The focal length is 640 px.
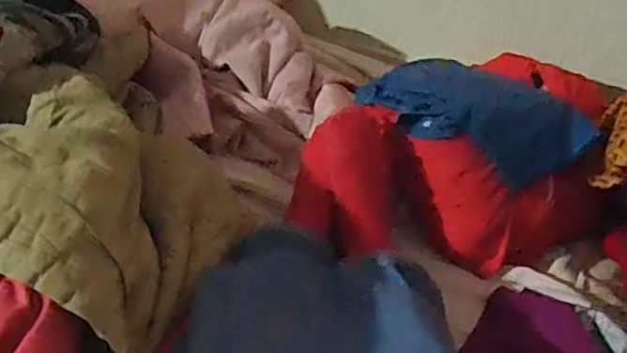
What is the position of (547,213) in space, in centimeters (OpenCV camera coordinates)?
(29.8, 4.7, 81.4)

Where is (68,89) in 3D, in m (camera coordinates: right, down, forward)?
(-0.291, -0.103, 0.759)

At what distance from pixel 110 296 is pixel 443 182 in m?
0.434

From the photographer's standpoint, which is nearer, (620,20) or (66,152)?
(66,152)

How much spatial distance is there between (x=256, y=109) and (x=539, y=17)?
1.541 feet

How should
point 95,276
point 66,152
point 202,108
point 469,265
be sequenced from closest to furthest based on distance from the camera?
point 95,276 < point 66,152 < point 469,265 < point 202,108

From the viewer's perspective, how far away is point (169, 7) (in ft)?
3.607

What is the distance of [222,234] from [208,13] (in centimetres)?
47.8

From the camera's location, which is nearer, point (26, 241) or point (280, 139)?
point (26, 241)

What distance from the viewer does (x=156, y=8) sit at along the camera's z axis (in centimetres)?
108.8

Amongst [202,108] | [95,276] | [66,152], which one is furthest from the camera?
[202,108]

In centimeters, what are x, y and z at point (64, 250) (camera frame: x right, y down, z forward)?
(-20.3, 6.0, 52.1)

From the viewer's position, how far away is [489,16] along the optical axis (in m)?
1.070

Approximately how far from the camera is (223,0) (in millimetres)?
1113

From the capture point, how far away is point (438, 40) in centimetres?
115.3

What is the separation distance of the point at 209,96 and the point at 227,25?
0.154 metres

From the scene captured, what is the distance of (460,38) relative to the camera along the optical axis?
1.123m

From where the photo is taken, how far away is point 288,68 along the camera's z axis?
3.293ft

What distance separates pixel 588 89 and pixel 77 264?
2.242 ft

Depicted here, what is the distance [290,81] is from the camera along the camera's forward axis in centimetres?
97.3

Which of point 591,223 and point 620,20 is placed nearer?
point 591,223

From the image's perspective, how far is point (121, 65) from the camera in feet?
3.098

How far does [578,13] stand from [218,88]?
0.560 m
